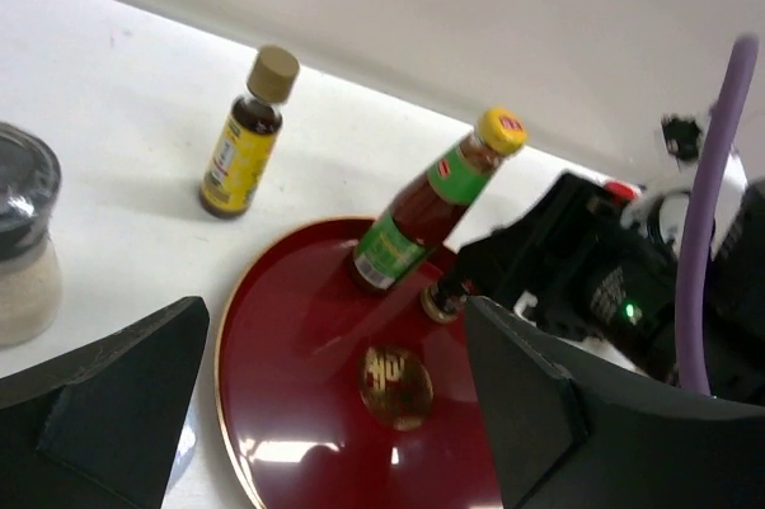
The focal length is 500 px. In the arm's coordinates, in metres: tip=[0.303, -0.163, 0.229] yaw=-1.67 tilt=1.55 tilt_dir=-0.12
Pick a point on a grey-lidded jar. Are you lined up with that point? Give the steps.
Grey-lidded jar: at (6, 175)
Going straight down, the gripper lands at: (181, 473)
Offset right in the picture ≈ -0.120 m
Offset up in the picture ≈ 0.082 m
Picture right, in the arm's axes = (cos(yaw), sin(yaw)) = (cos(-1.67), sin(-1.67)) = (-0.099, -0.995)
Picture up, in the arm's axes = (-sin(yaw), cos(yaw)) = (0.995, -0.099)
Move = offset right * picture right + offset up * picture up = -0.120 * (-0.099, -0.995) + 0.082 * (0.995, -0.099) = (0.093, 0.111) m
Target = tip + move = (0.303, -0.163) + (0.093, 0.111) = (0.396, -0.052) m
Length of the move = sqrt(0.093^2 + 0.111^2) = 0.145 m
Lined up (within 0.02 m)? 0.145 >= 0.02, so no
